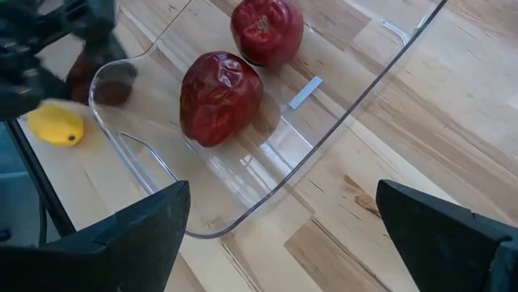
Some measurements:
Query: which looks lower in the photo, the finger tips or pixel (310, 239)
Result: pixel (310, 239)
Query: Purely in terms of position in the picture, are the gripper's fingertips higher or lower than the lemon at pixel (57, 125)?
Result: lower
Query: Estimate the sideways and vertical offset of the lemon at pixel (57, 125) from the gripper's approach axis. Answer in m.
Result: 0.260 metres left and 0.029 metres down
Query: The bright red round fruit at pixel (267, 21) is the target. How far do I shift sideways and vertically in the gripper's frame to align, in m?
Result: 0.008 metres left and 0.077 metres up
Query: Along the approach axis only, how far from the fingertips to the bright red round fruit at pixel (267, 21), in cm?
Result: 14.7 centimetres
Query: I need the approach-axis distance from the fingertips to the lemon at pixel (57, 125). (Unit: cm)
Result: 20.6 centimetres
